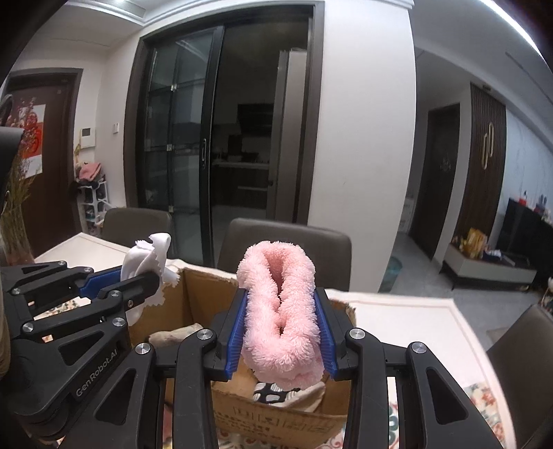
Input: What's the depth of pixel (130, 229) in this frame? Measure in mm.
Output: Roughly 629mm.
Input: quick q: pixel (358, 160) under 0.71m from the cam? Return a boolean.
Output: False
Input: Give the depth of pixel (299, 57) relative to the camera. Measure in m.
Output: Roughly 1.074m.
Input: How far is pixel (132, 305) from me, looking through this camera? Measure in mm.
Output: Roughly 104mm.
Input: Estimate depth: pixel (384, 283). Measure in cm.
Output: Roughly 160.5cm.
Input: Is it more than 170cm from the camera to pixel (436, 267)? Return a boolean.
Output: True
